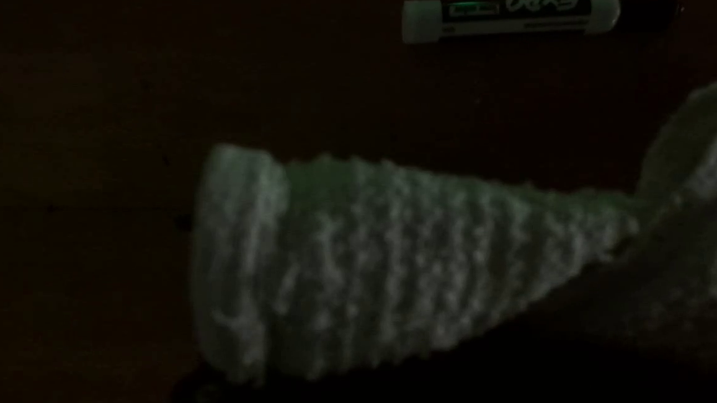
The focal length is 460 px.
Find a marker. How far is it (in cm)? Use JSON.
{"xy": [514, 16], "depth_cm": 18.7}
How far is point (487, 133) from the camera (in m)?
0.221
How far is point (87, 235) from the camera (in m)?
0.236
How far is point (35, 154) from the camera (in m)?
0.231
